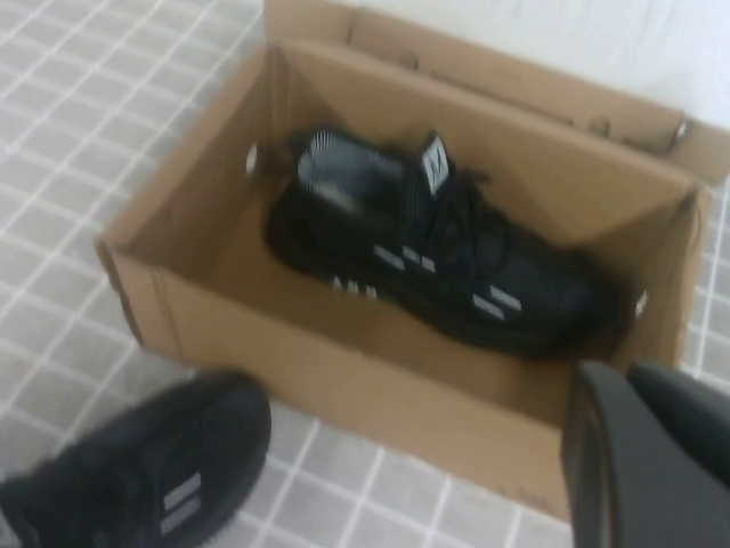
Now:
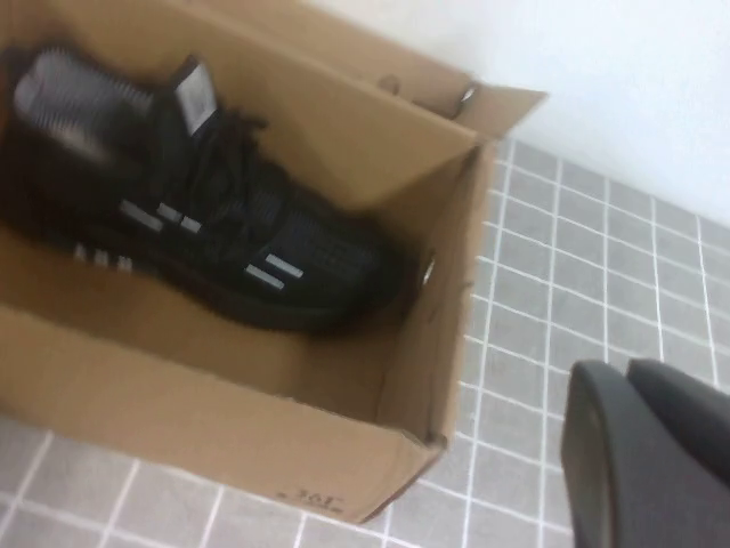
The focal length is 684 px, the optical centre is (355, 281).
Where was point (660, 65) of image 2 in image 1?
out of view
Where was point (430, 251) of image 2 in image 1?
[643, 285]
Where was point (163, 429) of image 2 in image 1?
[408, 427]
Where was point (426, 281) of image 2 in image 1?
[638, 312]
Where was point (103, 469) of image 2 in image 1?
[358, 454]
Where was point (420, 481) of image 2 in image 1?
hidden
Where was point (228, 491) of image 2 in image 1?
[454, 482]
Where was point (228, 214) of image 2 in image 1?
[458, 253]
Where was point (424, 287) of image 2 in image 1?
[638, 317]
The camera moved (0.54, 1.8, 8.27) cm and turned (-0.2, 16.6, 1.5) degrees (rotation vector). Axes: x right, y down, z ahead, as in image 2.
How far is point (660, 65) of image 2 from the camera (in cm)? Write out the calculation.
Match in image 1: out of view, so can't triangulate
Depth by eye ≈ 54.4 cm
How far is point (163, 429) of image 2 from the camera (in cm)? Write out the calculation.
Match in image 1: (408, 427)
Lens distortion: small
Corrected for the turn = (408, 427) rotated by (0.2, -16.6, -1.5) degrees = (211, 428)
Shift in x = 211 − 163 = 48 px
Pixels from centre = 211 − 355 = -144 px
Depth = (focal length × move right − pixels from centre × move ahead) / shift = (684 × 0.54 − (-144) × 8.27) / 48 = (369.36 − (-1190.88)) / 48 = 1560.24 / 48 = 32.5 cm
